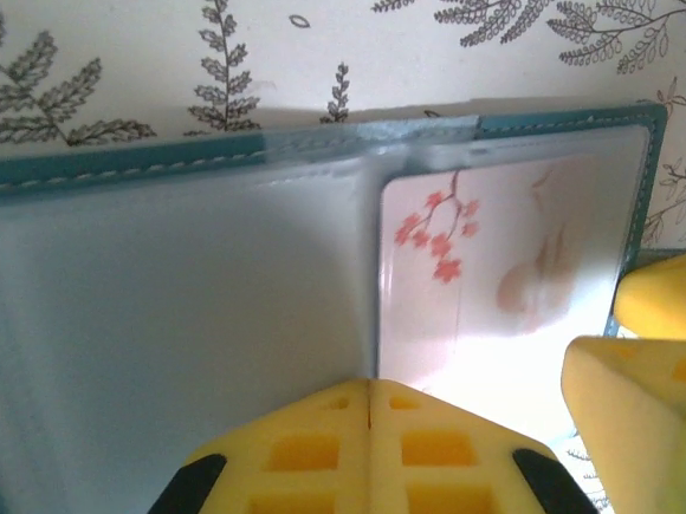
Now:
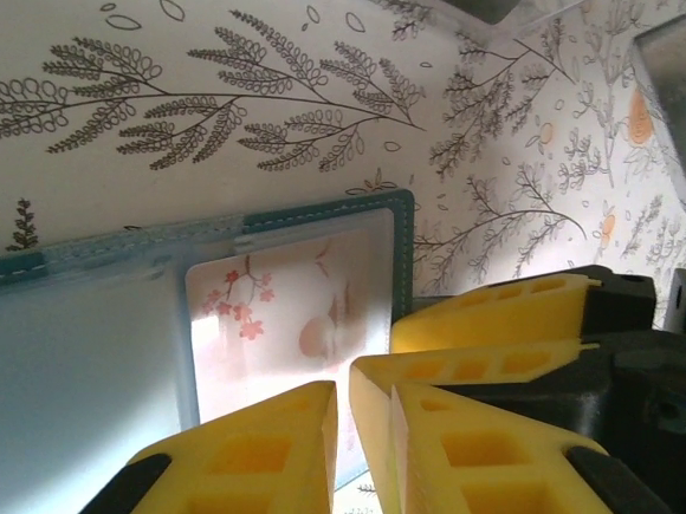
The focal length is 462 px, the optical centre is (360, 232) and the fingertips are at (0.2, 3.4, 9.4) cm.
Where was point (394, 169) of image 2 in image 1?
out of view
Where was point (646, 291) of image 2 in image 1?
out of view
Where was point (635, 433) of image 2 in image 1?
out of view
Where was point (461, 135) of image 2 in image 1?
out of view
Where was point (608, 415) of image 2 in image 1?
out of view
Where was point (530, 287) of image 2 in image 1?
out of view
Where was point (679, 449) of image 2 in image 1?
out of view
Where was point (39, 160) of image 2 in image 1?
[363, 18]
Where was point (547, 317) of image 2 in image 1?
out of view
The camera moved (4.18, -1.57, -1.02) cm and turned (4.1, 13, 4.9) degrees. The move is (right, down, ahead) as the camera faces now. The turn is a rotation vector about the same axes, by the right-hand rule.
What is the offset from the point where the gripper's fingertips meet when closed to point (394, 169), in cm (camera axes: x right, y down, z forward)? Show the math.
Same point in image 1: out of view, so can't triangulate
Estimated depth ≈ 14.5 cm
Right of the camera = (x - centre x) × depth / focal length = (394 - 360) × 14.5 / 462 = 1.1 cm
Down from the camera = (y - centre y) × depth / focal length = (169 - 232) × 14.5 / 462 = -2.0 cm
From the fingertips = (right, down, depth) - fingertips = (1.1, -2.0, 14.5) - (0.2, 3.4, 9.4) = (0.9, -5.4, 5.1) cm
Between the fingers? no
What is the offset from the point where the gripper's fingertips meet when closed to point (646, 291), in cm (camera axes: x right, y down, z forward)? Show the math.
Same point in image 1: out of view, so can't triangulate
Estimated depth ≈ 12.4 cm
Right of the camera = (x - centre x) × depth / focal length = (646 - 360) × 12.4 / 462 = 7.7 cm
Down from the camera = (y - centre y) × depth / focal length = (291 - 232) × 12.4 / 462 = 1.6 cm
From the fingertips = (right, down, depth) - fingertips = (7.7, 1.6, 12.4) - (0.2, 3.4, 9.4) = (7.5, -1.8, 3.0) cm
Between the fingers? no
